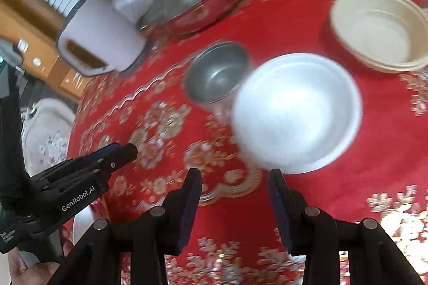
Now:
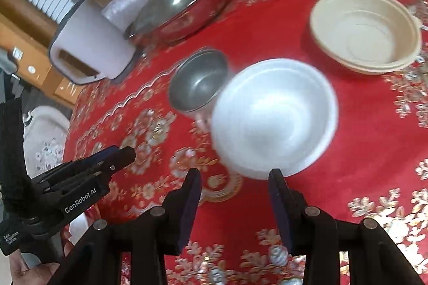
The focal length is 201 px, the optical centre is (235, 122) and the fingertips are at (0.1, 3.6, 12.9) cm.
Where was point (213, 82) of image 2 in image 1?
[228, 75]
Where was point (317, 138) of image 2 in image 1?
[341, 133]
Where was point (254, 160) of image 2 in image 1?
[276, 155]
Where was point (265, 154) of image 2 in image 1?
[286, 149]
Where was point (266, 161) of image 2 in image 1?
[287, 156]
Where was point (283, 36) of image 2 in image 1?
[301, 32]
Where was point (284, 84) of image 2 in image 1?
[307, 78]
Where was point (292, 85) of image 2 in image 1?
[315, 80]
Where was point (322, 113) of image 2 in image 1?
[346, 109]
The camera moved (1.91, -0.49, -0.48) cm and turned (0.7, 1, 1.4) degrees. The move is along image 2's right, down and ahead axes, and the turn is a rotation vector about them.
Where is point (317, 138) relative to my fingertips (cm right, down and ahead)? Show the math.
In image 1: (341, 133)
Lens distortion: too large to triangulate
Depth ≈ 17.4 cm
Right of the camera ≈ 7.6 cm
Down from the camera ≈ 1.5 cm
Offset = (right, down, depth) - fingertips = (7.6, 1.5, 17.4) - (0.1, 3.6, 12.9) = (7.5, -2.1, 4.5) cm
Between the fingers? no
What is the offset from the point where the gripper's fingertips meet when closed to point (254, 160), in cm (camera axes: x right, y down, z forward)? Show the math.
In image 1: (276, 155)
Lens distortion: small
With the camera's turn undone = (276, 155) rotated by (-0.7, -1, -1.4) degrees = (273, 156)
Parallax in x = 273 - 254 = 19 px
Pixels from centre = 273 - 235 = 38 px
Depth = (focal length × move right - pixels from centre × move ahead) / parallax = (201 × 1.91 - 38 × (-0.48)) / 19 = (383.91 - (-18.24)) / 19 = 402.15 / 19 = 21.2 cm
Right of the camera = (x - centre x) × depth / focal length = (254 - 235) × 21.2 / 201 = 2.0 cm
Down from the camera = (y - centre y) × depth / focal length = (160 - 122) × 21.2 / 201 = 4.0 cm
Offset = (right, down, depth) - fingertips = (2.0, 4.0, 21.2) - (0.1, 3.6, 12.9) = (1.9, 0.4, 8.3) cm
Between the fingers? no
